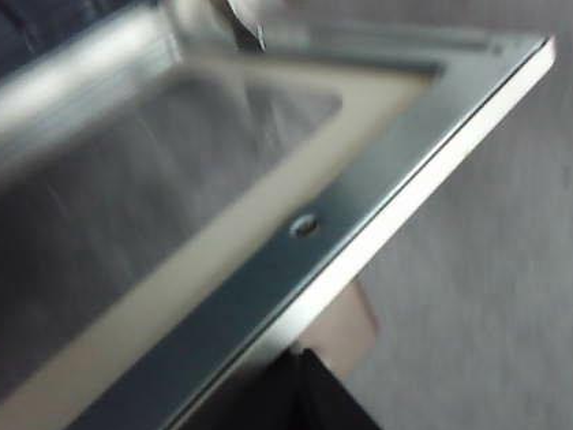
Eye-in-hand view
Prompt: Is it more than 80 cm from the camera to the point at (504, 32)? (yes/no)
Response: No.

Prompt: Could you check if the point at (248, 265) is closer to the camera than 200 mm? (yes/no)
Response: Yes.

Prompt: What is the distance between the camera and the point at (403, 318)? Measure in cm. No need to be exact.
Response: About 30 cm.

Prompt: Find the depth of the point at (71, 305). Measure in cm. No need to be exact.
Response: About 25 cm.

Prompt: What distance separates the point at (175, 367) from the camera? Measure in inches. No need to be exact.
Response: About 4 in.

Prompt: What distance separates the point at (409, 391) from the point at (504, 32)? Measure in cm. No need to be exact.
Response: About 23 cm.

